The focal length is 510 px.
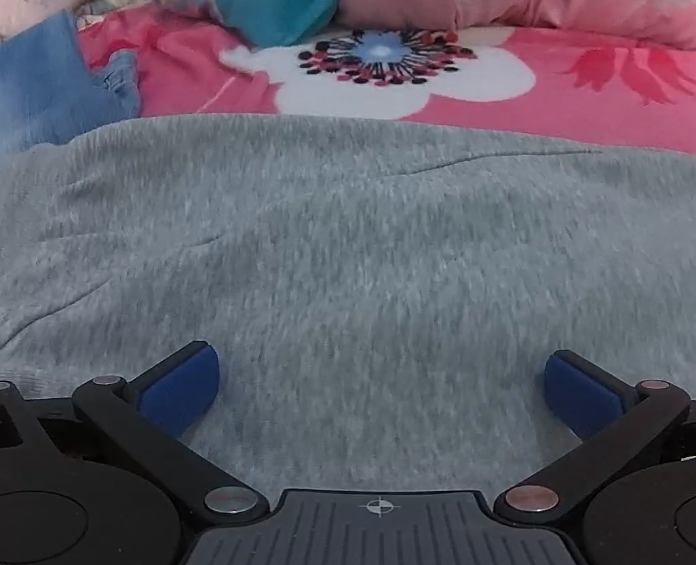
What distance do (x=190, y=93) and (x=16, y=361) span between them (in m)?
0.266

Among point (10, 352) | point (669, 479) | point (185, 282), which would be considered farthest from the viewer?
point (185, 282)

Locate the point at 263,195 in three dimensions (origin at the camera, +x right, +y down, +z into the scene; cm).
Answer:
(-3.4, -3.4, 19.9)

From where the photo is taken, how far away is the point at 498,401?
0.141 metres

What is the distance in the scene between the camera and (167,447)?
0.257 ft

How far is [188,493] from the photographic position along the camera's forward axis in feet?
0.222

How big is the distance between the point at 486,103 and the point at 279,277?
0.696ft

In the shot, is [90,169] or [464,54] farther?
[464,54]

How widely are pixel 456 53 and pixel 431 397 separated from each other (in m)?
0.318

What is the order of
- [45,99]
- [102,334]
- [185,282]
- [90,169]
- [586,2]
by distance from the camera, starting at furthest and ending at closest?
[586,2] → [45,99] → [90,169] → [185,282] → [102,334]

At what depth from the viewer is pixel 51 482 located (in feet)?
0.207

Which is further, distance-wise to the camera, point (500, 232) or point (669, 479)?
point (500, 232)

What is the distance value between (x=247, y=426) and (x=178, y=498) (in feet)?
0.231

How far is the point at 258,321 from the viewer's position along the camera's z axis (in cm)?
15.8

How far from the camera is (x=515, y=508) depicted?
6.3cm

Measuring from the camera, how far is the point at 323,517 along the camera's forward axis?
0.207 feet

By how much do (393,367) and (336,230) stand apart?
5.5 cm

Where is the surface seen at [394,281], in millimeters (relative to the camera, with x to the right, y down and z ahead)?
(15, 0, 164)

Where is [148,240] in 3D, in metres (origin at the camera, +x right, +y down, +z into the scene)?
(-0.073, -0.014, 0.177)

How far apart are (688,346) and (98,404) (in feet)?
0.575

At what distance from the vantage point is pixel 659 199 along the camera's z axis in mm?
206

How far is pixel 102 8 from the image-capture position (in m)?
0.512
